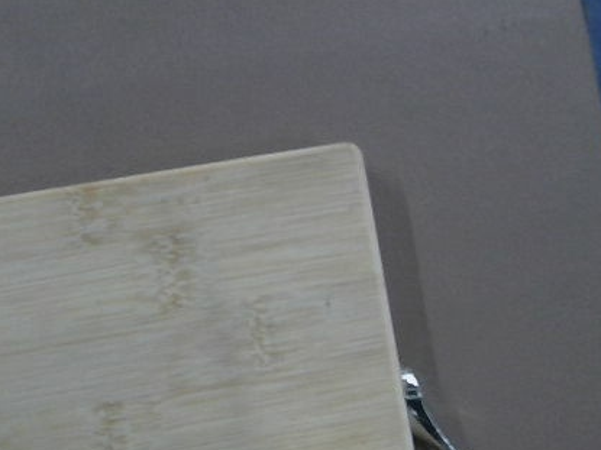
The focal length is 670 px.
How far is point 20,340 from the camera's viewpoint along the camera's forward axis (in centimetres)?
16.1

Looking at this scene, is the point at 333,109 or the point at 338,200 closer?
the point at 338,200

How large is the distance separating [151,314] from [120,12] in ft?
0.297

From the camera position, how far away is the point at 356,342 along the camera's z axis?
0.538ft

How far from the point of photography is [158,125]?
0.192 metres

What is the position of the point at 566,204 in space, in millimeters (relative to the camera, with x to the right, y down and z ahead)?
(76, -6, 194)

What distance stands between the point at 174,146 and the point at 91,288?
49mm

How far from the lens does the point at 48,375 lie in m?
0.160

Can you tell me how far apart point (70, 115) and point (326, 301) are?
0.298ft

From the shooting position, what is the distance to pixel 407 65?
198 millimetres

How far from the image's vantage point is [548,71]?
19.9 centimetres

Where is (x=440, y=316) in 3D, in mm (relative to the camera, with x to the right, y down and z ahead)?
(39, 25, 186)

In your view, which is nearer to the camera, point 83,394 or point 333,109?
point 83,394

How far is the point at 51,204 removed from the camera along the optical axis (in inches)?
6.57

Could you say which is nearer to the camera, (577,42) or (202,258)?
(202,258)

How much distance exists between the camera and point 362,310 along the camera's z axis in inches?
6.52

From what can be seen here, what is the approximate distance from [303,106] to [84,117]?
62 millimetres

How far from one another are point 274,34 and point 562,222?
0.098 metres

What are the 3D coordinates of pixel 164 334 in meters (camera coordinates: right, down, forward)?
(-0.033, 0.027, 0.162)

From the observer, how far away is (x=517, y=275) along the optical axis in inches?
7.48

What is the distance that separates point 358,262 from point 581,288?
69 millimetres
